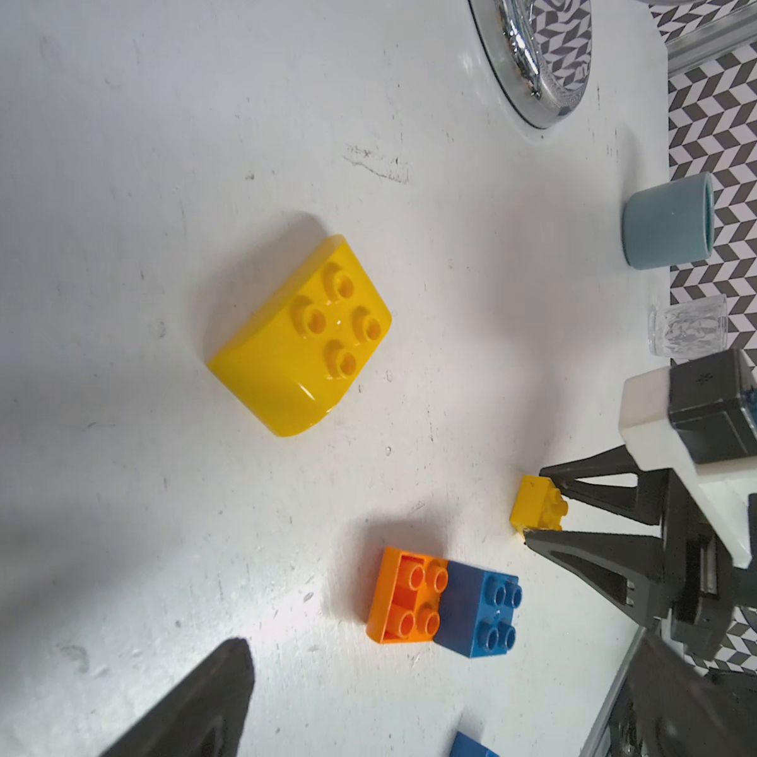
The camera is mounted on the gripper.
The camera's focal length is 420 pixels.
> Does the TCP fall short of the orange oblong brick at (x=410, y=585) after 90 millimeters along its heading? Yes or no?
no
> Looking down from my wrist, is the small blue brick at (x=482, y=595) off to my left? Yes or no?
no
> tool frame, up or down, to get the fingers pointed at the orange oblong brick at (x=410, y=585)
down
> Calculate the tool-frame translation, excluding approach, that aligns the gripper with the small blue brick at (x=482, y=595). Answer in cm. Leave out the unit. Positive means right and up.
[2.8, -5.8]
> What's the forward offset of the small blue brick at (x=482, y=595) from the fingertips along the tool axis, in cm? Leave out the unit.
6.1
